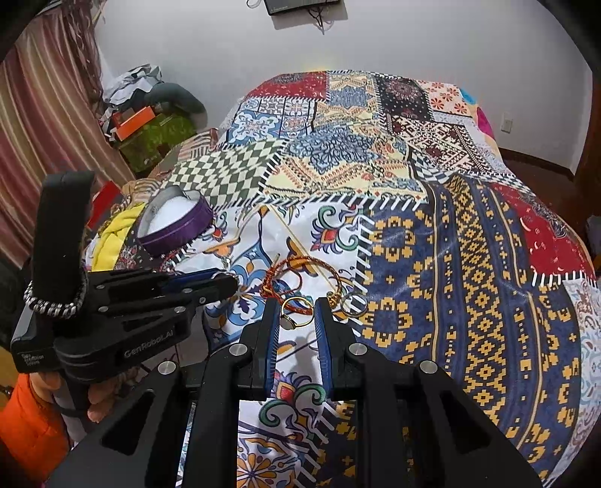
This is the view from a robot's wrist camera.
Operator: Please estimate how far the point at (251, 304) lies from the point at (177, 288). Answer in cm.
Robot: approx. 6.2cm
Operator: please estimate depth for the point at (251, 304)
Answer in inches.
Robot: approx. 7.4in
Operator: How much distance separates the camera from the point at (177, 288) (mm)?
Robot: approx. 165mm
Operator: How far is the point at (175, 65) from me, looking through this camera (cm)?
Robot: approx. 109.0cm
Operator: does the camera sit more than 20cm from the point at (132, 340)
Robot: no
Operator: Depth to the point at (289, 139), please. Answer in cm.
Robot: approx. 28.3cm
